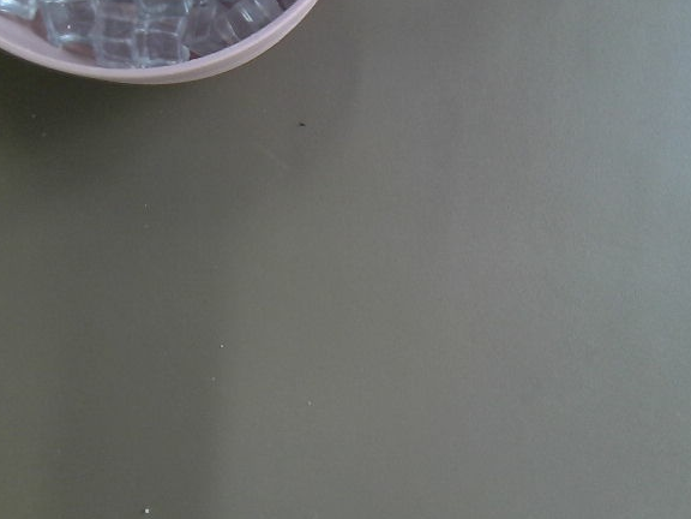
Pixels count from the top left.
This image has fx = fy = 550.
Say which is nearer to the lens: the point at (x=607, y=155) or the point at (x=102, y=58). the point at (x=102, y=58)
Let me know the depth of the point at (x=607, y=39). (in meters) ~0.320 metres
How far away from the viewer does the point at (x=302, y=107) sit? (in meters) ~0.313 metres
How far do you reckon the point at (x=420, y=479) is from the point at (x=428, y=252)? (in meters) ~0.132 metres
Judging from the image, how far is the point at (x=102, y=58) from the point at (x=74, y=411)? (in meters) ~0.191 metres
